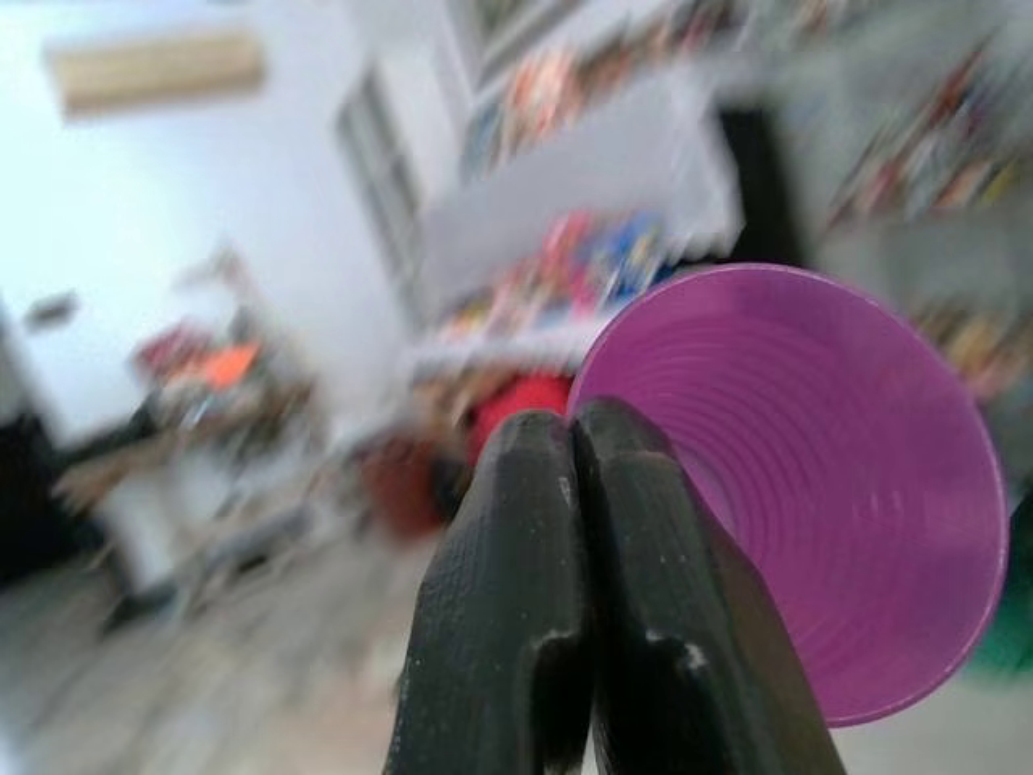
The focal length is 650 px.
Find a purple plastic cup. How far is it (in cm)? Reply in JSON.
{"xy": [823, 428], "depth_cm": 13.9}
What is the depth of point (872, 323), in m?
0.121
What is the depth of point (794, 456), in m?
0.144
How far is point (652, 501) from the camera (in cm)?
6.5
